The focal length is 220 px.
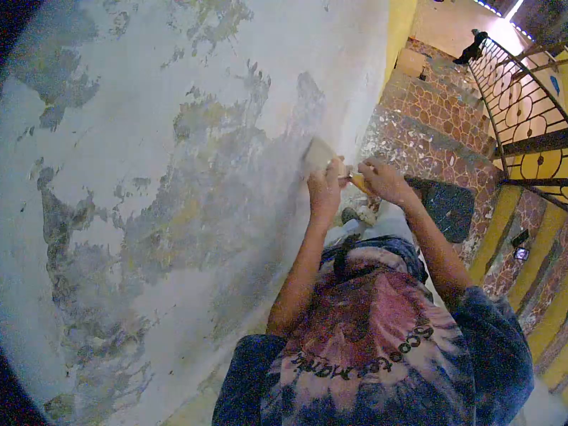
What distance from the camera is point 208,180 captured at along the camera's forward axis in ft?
0.63

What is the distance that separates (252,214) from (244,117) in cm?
15.0

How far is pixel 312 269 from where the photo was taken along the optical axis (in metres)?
0.38

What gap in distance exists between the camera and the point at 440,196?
1115 mm

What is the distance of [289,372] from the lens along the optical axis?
8.12 inches

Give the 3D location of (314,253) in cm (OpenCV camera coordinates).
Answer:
(5.4, 7.3, 38.3)

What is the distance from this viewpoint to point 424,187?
115.0 cm

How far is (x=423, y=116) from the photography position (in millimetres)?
1220

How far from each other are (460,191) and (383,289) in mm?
1272

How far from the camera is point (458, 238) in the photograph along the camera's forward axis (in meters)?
1.10

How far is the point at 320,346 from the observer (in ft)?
0.77

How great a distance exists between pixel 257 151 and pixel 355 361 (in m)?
0.27

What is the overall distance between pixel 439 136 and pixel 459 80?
1.47m

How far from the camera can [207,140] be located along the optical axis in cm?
16.7

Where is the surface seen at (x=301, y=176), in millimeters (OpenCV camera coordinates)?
(33, -70, 422)

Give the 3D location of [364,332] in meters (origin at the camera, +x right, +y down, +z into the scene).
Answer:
(0.096, 0.149, 0.227)
